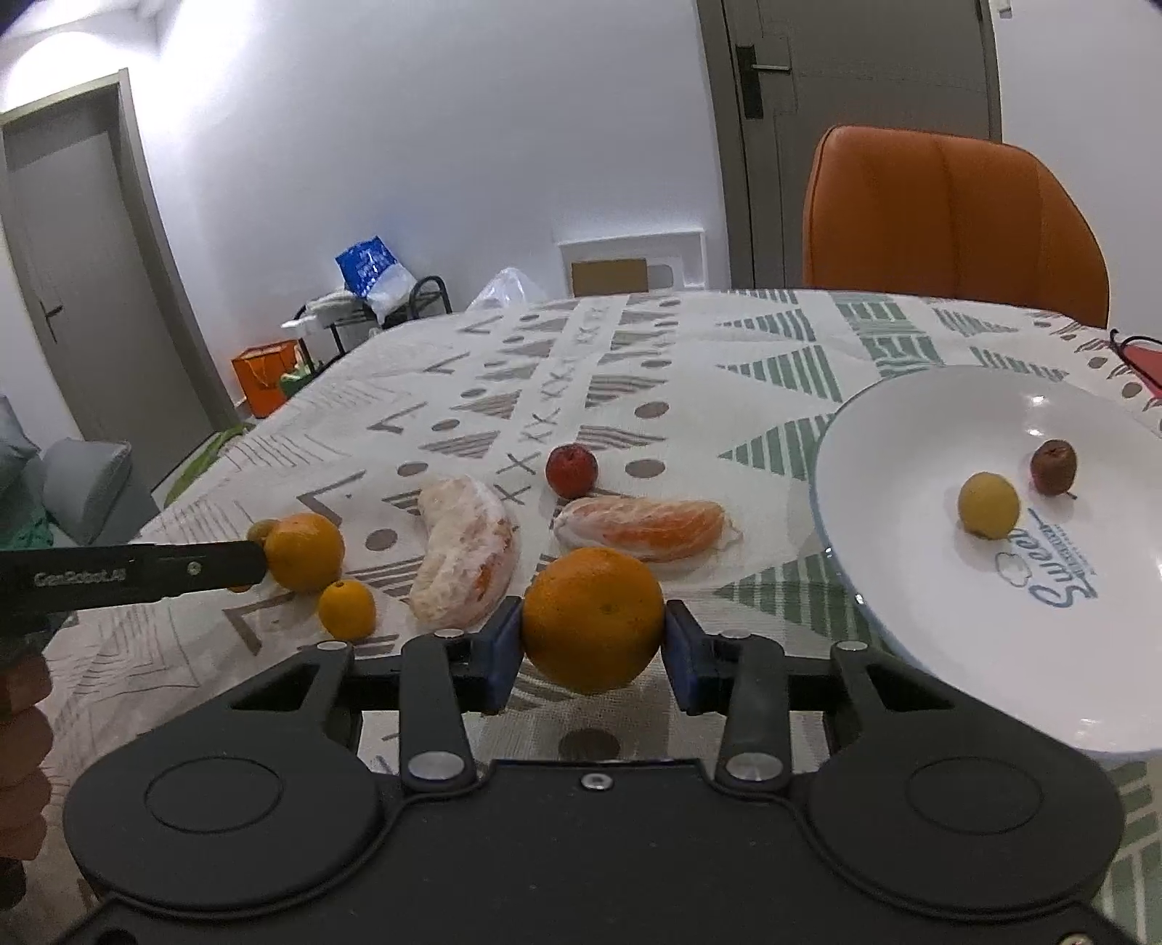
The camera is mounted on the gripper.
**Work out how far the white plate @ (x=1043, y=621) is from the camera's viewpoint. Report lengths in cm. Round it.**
14 cm

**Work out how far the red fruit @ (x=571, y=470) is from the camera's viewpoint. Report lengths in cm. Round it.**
24 cm

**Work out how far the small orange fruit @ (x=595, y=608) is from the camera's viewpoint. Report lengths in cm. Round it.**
12 cm

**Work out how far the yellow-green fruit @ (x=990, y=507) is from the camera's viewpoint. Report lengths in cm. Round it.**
17 cm

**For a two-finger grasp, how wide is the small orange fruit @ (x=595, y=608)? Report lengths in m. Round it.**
0.03 m

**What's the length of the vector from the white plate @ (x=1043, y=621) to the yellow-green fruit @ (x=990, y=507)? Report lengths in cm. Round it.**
5 cm

